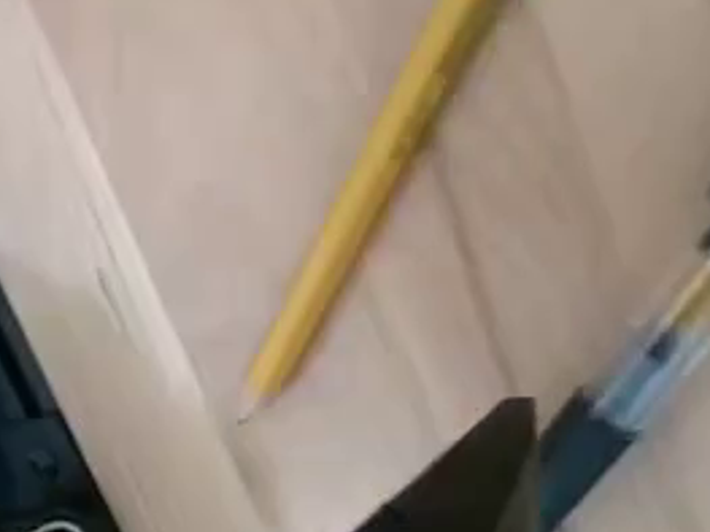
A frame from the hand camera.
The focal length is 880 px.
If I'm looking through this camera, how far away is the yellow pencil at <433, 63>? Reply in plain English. The depth of the yellow pencil at <433, 63> is 5.1 inches.
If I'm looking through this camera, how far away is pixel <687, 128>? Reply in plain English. The depth of pixel <687, 128> is 4.5 inches.
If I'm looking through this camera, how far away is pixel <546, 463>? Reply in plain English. The depth of pixel <546, 463> is 5.3 inches.
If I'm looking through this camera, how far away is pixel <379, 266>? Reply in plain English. The depth of pixel <379, 266> is 5.9 inches.
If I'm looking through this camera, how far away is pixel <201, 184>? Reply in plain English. The depth of pixel <201, 184> is 6.5 inches.
